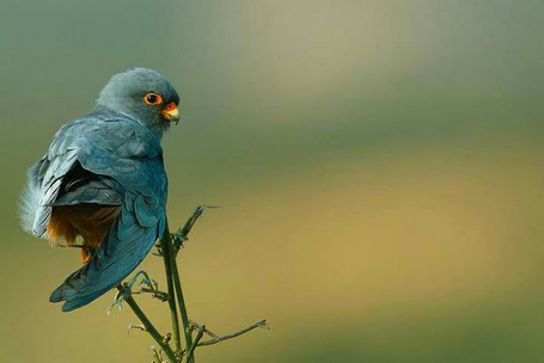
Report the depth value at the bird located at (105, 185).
1.34 m.
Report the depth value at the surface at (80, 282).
1.16 m.
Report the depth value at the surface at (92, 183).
1.32 m.
